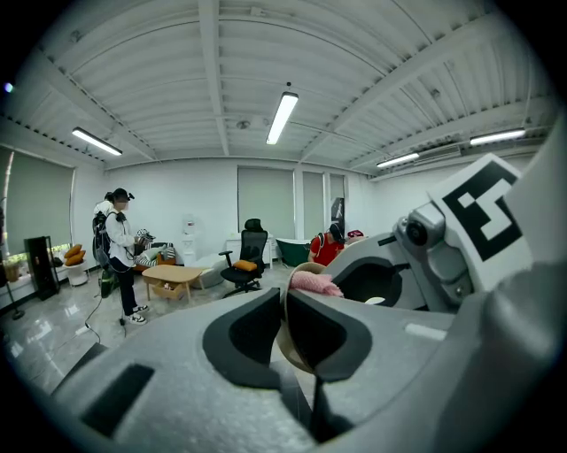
Question: How far from the camera would you say the spot at pixel 339,172 is? Reply in plain English.
Answer: The spot at pixel 339,172 sits about 4.07 m away.

Question: Calculate the distance from the spot at pixel 362,235 to the spot at pixel 262,123. Reply in plain English.
Answer: I'd say 3.48 m.

Question: Need depth of the spot at pixel 306,136 from the camera. Reply in plain English.
Answer: Estimated at 2.58 m.

Question: Measure how far the spot at pixel 375,139 and the spot at pixel 299,219 are from each other. Reply in plain English.
Answer: Estimated: 2.72 m.

Question: checking depth order, the spot at pixel 297,249 or the spot at pixel 299,219 nearer the camera? Reply in plain English.
Answer: It's the spot at pixel 297,249.

Question: Is the spot at pixel 375,139 set back farther from the camera than the spot at pixel 262,123?
Answer: yes

